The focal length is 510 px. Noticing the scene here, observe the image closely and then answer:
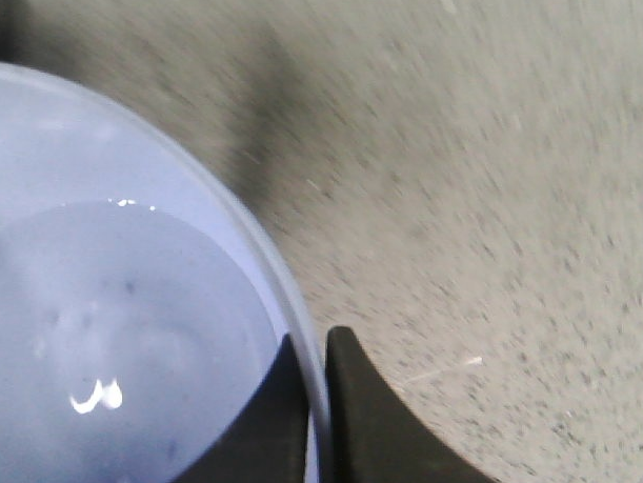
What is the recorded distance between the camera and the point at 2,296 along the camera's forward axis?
151mm

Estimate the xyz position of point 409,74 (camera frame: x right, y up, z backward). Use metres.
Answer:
(0.041, 0.077, -0.237)

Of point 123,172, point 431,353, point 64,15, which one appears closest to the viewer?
point 123,172

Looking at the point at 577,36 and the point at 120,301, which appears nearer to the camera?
the point at 120,301

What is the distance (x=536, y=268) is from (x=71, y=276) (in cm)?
18.3

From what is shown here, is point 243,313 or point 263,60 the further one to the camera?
point 263,60

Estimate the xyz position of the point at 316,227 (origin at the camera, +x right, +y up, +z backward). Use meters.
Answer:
(-0.002, 0.006, -0.238)

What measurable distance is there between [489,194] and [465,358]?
0.073m

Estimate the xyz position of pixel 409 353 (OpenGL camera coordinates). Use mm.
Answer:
(39, -49, -230)

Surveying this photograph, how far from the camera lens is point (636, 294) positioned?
221 mm

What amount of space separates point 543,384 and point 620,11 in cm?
16.8

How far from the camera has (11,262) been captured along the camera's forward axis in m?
0.150

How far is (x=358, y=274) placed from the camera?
23.5cm

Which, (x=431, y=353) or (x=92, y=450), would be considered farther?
(x=431, y=353)

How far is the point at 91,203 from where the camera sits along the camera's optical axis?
148mm

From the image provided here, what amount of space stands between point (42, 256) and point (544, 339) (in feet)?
0.640

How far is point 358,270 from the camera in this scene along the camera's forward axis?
0.235m

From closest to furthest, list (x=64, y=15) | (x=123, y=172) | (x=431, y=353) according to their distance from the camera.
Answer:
1. (x=123, y=172)
2. (x=431, y=353)
3. (x=64, y=15)

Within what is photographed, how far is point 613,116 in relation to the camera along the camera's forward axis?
0.227m

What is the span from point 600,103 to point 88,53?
0.795 ft

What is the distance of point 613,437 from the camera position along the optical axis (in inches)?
8.62

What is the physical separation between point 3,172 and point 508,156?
19.3 centimetres

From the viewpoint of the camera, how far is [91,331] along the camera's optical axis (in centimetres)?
15.4
